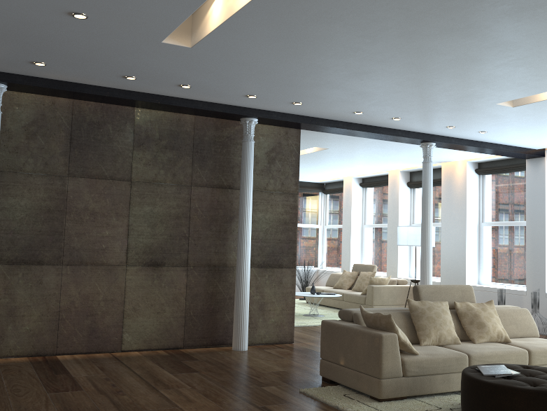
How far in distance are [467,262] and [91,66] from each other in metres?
8.10

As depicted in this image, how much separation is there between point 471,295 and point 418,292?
706mm

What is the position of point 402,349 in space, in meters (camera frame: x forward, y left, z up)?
(5.51, -1.14, -1.28)

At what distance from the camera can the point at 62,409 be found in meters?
4.87

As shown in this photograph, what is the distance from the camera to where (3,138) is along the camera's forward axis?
6.85m

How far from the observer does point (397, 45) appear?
5108 millimetres

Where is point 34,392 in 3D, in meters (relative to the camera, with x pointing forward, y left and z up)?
(5.36, 2.02, -1.58)

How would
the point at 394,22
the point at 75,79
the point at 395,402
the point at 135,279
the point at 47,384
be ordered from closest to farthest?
the point at 394,22, the point at 395,402, the point at 47,384, the point at 75,79, the point at 135,279

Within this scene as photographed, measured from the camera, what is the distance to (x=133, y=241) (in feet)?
24.4

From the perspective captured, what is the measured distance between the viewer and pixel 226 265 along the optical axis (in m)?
7.96

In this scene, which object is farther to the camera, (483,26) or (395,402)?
(395,402)

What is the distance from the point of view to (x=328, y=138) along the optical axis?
31.9 feet

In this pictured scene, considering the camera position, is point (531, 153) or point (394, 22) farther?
point (531, 153)

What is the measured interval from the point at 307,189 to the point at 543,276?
7578mm

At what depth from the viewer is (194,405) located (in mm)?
5076

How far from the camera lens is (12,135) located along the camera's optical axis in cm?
689

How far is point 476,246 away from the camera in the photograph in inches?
462

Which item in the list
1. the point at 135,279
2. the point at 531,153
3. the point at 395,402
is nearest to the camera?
the point at 395,402

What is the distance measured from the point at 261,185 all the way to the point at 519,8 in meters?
4.57

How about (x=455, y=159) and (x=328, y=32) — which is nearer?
(x=328, y=32)

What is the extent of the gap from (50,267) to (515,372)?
194 inches

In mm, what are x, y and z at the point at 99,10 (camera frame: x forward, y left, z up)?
(4593, 1289, 1443)

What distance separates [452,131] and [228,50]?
451 cm
